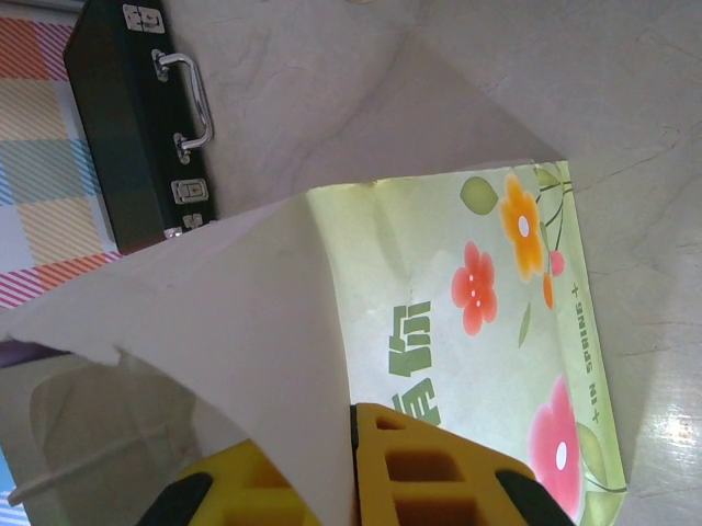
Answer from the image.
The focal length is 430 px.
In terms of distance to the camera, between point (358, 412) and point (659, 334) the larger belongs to point (659, 334).
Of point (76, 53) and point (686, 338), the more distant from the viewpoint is point (76, 53).
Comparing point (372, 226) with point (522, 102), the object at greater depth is point (522, 102).
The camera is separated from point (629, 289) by 24.2 centimeters.
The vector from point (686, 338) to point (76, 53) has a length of 69.6 centimeters.
